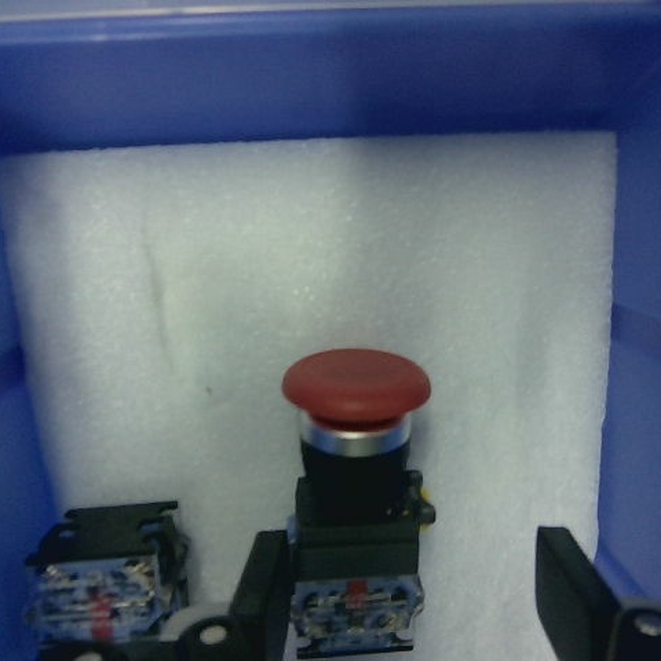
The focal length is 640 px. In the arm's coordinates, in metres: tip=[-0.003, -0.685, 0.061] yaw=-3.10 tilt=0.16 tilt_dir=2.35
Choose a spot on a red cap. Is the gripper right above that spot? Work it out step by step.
Red cap: pixel (349, 386)
Going straight down, the gripper lands at: (405, 547)
Gap right in the picture ≈ -0.013 m
Gap up in the picture ≈ 0.041 m
Picture right, in the arm's axes = (cos(yaw), sin(yaw)) = (cos(-3.10), sin(-3.10)) = (-0.999, -0.042)
Picture up, in the arm's axes = (-sin(yaw), cos(yaw)) = (0.042, -0.999)
Move = gap right × picture right + gap up × picture up = -0.013 × (-0.999, -0.042) + 0.041 × (0.042, -0.999) = (0.015, -0.040) m
Target = tip + move = (-0.003, -0.685) + (0.015, -0.040) = (0.012, -0.725) m
Length of the move = √(0.015² + (-0.040)²) = 0.043 m
Lined up (within 0.02 m)? 0.043 ≥ 0.02, so no
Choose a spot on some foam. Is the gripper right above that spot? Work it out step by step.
Foam: pixel (181, 271)
Going straight down, the gripper lands at: (405, 547)
Gap right in the picture ≈ -0.059 m
Gap up in the picture ≈ 0.069 m
Picture right, in the arm's axes = (cos(yaw), sin(yaw)) = (cos(-3.10), sin(-3.10)) = (-0.999, -0.042)
Picture up, in the arm's axes = (-sin(yaw), cos(yaw)) = (0.042, -0.999)
Move = gap right × picture right + gap up × picture up = -0.059 × (-0.999, -0.042) + 0.069 × (0.042, -0.999) = (0.062, -0.066) m
Target = tip + move = (-0.003, -0.685) + (0.062, -0.066) = (0.059, -0.751) m
Length of the move = √(0.062² + (-0.066)²) = 0.091 m
Lined up (within 0.02 m)? 0.091 ≥ 0.02, so no
